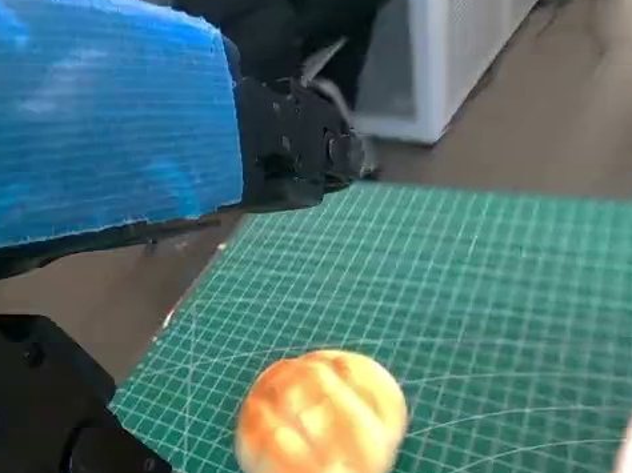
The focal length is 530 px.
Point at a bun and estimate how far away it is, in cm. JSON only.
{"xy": [324, 432], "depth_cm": 21.0}
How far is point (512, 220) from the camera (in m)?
0.335
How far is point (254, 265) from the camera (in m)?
0.369
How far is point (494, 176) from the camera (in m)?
1.245
